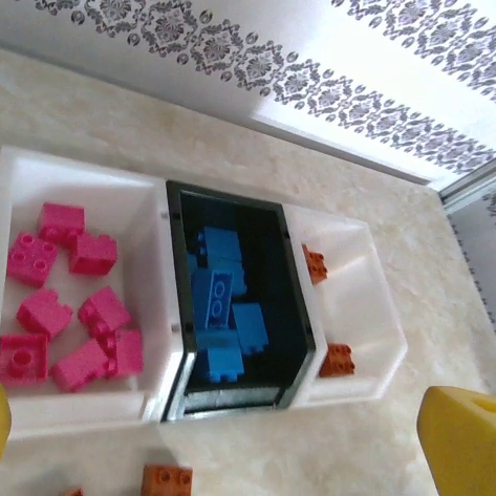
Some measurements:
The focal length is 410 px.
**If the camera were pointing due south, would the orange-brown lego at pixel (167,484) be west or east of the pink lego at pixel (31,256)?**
west

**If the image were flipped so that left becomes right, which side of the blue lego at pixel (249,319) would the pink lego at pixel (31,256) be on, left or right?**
right

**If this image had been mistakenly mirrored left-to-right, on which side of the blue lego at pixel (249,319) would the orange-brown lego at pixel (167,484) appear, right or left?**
right

